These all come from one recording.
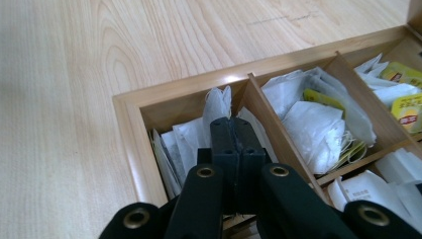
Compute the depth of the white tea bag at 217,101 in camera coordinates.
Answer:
4.5 inches.
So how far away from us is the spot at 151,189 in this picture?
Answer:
3.8 inches.
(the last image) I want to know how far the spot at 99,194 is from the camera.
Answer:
6.3 inches.
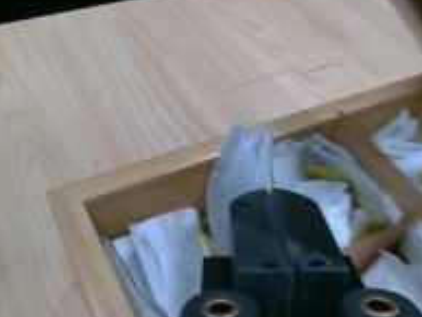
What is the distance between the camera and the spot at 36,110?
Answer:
13.7 inches.
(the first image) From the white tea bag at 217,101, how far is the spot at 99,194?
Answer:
4.6 inches.
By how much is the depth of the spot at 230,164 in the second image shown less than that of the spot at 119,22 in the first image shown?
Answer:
5.2 inches.
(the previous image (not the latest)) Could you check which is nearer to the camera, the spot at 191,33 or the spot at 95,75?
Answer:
The spot at 95,75.
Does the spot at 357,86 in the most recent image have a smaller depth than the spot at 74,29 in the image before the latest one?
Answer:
No.
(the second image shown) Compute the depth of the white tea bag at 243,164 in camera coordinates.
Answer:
4.5 inches.
